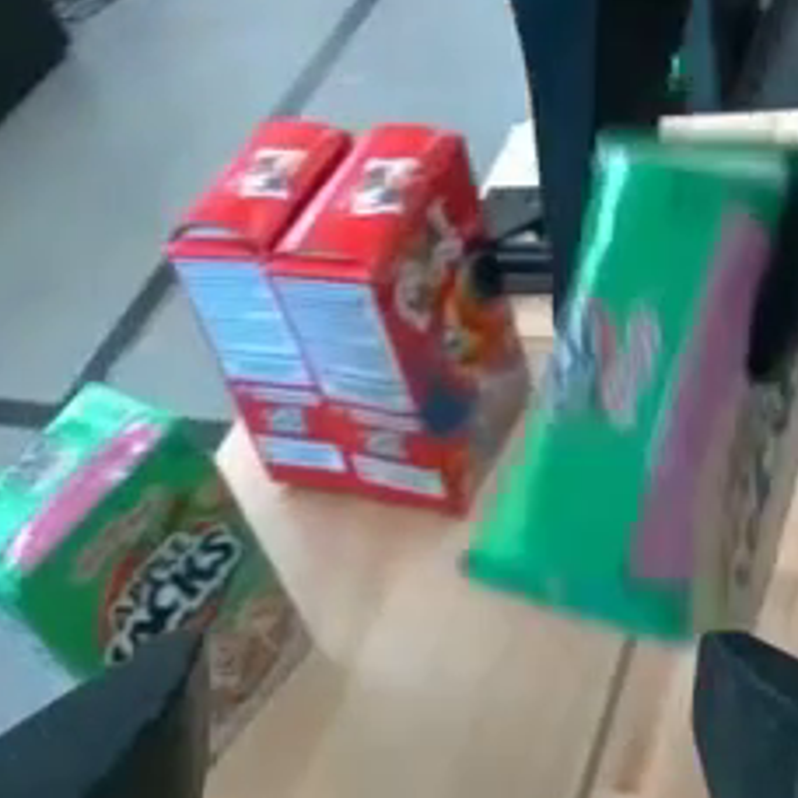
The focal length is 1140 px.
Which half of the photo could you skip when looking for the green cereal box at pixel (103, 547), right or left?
Right.
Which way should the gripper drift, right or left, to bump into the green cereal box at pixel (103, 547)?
Left.
